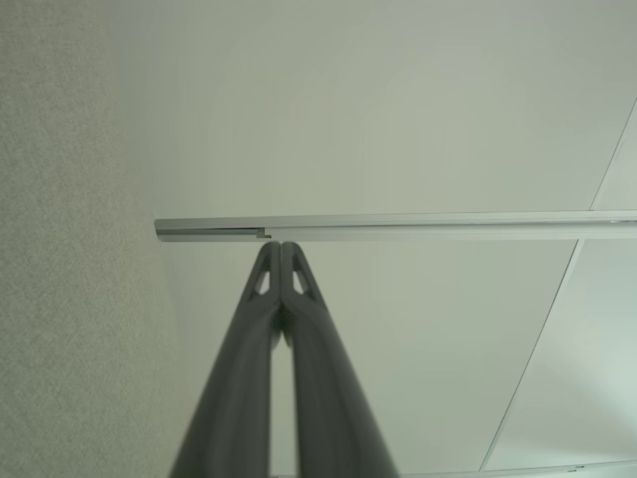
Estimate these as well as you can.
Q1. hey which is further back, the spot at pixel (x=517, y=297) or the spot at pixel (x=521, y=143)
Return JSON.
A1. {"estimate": "spot at pixel (x=517, y=297)"}

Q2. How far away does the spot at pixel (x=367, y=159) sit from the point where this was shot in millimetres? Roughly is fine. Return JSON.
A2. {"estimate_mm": 643}

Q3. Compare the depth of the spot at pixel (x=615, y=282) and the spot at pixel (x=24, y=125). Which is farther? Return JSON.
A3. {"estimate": "spot at pixel (x=615, y=282)"}

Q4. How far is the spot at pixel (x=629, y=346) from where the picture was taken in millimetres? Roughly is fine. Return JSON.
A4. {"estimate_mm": 884}

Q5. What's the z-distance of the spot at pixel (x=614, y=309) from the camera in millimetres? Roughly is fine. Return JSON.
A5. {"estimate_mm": 834}

